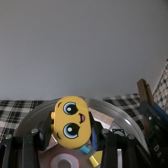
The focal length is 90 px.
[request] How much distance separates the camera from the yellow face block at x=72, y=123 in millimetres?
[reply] About 83 mm.
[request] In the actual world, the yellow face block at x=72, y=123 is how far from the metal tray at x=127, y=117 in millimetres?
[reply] ~181 mm
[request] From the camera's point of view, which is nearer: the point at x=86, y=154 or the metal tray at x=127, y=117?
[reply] The point at x=86, y=154 is in front.
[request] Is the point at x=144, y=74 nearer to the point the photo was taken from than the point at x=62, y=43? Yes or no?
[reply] no
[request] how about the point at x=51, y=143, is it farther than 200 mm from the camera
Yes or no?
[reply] no
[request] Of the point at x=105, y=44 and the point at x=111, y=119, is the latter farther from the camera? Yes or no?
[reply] no
